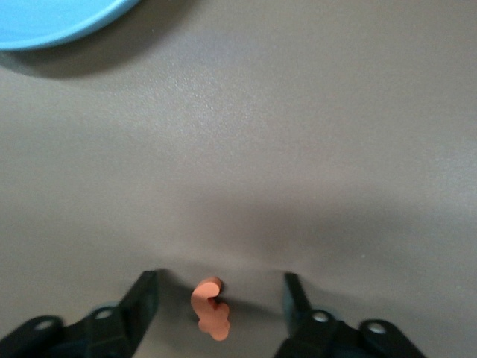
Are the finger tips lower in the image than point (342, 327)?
no
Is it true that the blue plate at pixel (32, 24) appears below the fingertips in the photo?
no
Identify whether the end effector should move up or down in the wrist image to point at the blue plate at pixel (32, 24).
up
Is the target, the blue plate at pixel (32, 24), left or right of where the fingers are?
left
